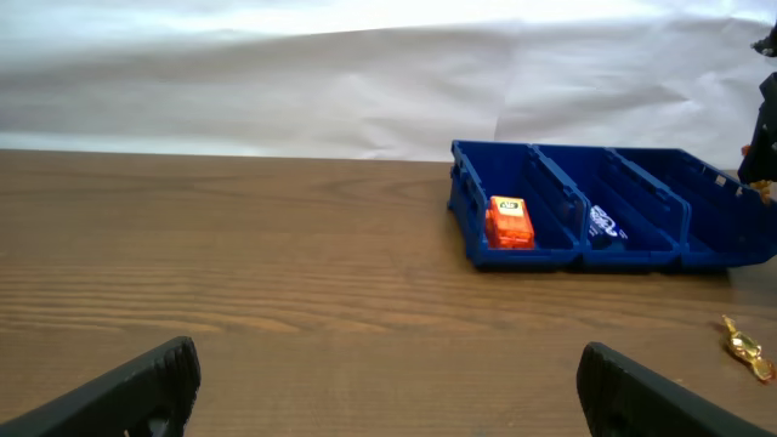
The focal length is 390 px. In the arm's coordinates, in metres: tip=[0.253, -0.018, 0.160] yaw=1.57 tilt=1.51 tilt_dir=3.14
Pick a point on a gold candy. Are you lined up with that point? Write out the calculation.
Gold candy: at (743, 346)
Going straight down, the gripper lands: below the image
Gap right in the image ≈ 0.292 m
Gap up in the image ≈ 0.174 m
Image right, in the arm's axes = (cos(yaw), sin(yaw)) = (cos(1.57), sin(1.57)) = (0.001, 1.000)
Image up, in the arm's axes = (-sin(yaw), cos(yaw)) = (-1.000, 0.001)
Move = gap right · image right + gap up · image up = 0.292 · (0.001, 1.000) + 0.174 · (-1.000, 0.001) = (-0.174, 0.292) m
New position = tip + move = (0.253, -0.018) + (-0.174, 0.292) = (0.079, 0.274) m
Length of the move = √((-0.174)² + 0.292²) = 0.340 m
Lined up (within 0.02 m)? 0.340 ≥ 0.02, so no
